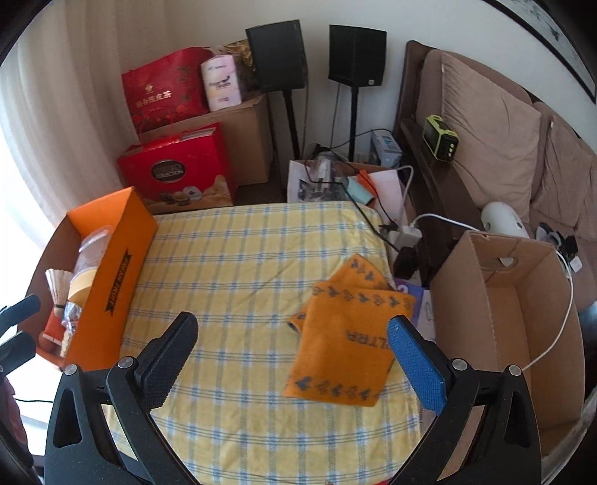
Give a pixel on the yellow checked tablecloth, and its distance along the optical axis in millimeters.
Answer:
[239, 269], 304 millimeters

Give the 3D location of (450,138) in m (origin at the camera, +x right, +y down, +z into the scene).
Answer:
(0.395, -0.274, 0.427)

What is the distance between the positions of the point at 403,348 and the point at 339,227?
0.263 metres

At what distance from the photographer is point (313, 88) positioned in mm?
726

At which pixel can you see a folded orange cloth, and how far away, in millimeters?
(343, 347), 185 millimeters

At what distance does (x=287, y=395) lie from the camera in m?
0.153

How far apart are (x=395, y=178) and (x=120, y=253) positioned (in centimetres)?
71.3

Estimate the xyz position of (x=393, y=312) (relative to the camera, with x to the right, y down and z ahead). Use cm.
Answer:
(10.5, 6.7, 21.5)

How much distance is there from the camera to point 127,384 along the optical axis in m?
0.051

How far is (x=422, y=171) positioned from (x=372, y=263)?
37.8 cm

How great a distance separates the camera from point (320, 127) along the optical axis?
33.93 inches

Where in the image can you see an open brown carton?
[522, 336]

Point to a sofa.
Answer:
(493,131)

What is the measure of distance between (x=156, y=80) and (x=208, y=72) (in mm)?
143

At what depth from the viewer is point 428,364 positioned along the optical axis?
0.214 ft

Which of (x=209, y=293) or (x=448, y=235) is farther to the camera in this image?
(x=448, y=235)

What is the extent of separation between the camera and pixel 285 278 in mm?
292

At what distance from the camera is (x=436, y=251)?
42.1 centimetres

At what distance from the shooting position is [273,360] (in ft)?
0.744

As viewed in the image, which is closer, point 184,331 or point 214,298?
point 184,331
